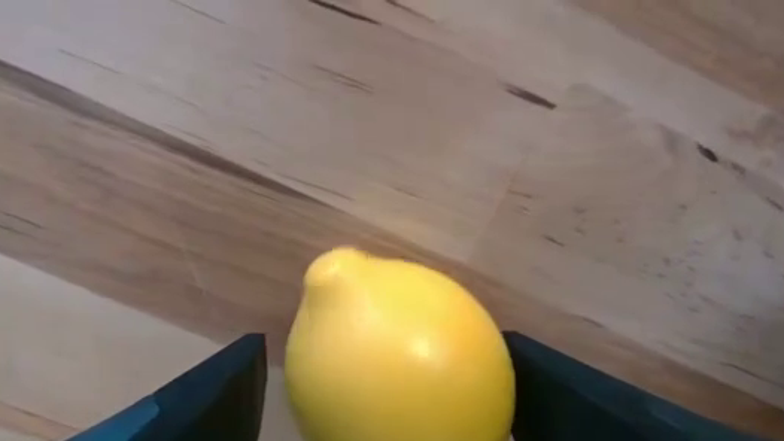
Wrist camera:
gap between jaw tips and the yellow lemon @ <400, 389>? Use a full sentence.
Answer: Measured at the fingertips, my distance to the yellow lemon @ <400, 389> is 25 millimetres.
